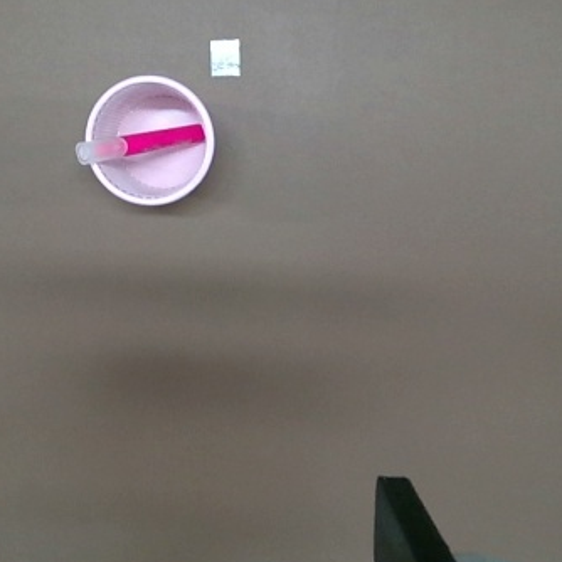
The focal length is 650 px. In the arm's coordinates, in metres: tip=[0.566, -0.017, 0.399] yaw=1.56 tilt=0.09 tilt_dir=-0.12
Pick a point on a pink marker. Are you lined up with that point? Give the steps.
Pink marker: at (93, 152)
Spot straight below the gripper: (220, 234)
Error right in the image ≈ -0.083 m
Error up in the image ≈ 0.075 m
Image right, in the arm's axes = (cos(yaw), sin(yaw)) = (cos(1.56), sin(1.56)) = (0.011, 1.000)
Image up, in the arm's axes = (-sin(yaw), cos(yaw)) = (-1.000, 0.011)
Move = error right · image right + error up · image up = -0.083 · (0.011, 1.000) + 0.075 · (-1.000, 0.011) = (-0.076, -0.082) m
Goal = tip + move = (0.566, -0.017) + (-0.076, -0.082) = (0.490, -0.099) m
Length of the move = √((-0.076)² + (-0.082)²) = 0.112 m
Lined up (within 0.02 m)? 0.112 ≥ 0.02, so no
